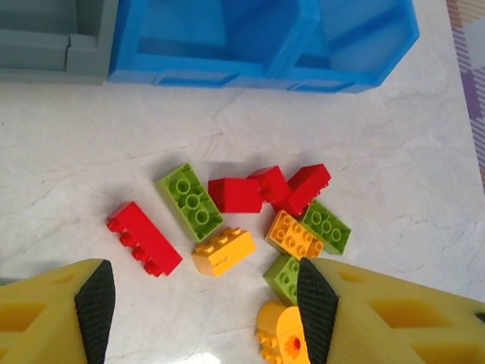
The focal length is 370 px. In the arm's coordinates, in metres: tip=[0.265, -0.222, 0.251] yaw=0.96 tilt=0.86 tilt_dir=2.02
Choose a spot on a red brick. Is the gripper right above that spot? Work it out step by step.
Red brick: at (144, 238)
Spot straight below the gripper: (57, 252)
Error right in the image ≈ 0.059 m
Error up in the image ≈ 0.010 m
Image right, in the arm's axes = (cos(yaw), sin(yaw)) = (cos(0.96), sin(0.96)) = (0.574, 0.819)
Image up, in the arm's axes = (-sin(yaw), cos(yaw)) = (-0.819, 0.574)
Move = error right * image right + error up * image up = 0.059 * (0.574, 0.819) + 0.010 * (-0.819, 0.574) = (0.026, 0.054) m
Target = tip + move = (0.265, -0.222) + (0.026, 0.054) = (0.291, -0.168) m
Distance to move = sqrt(0.026^2 + 0.054^2) = 0.060 m
Lined up (within 0.02 m)? 0.060 >= 0.02, so no
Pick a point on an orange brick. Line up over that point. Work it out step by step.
Orange brick: at (223, 250)
Spot straight below the gripper: (57, 252)
Error right in the image ≈ 0.129 m
Error up in the image ≈ 0.000 m
Image right, in the arm's axes = (cos(yaw), sin(yaw)) = (cos(0.96), sin(0.96)) = (0.574, 0.819)
Image up, in the arm's axes = (-sin(yaw), cos(yaw)) = (-0.819, 0.574)
Move = error right * image right + error up * image up = 0.129 * (0.574, 0.819) + 0.000 * (-0.819, 0.574) = (0.074, 0.106) m
Target = tip + move = (0.265, -0.222) + (0.074, 0.106) = (0.339, -0.116) m
Distance to move = sqrt(0.074^2 + 0.106^2) = 0.129 m
Already lined up (within 0.02 m)? 0.129 >= 0.02, so no
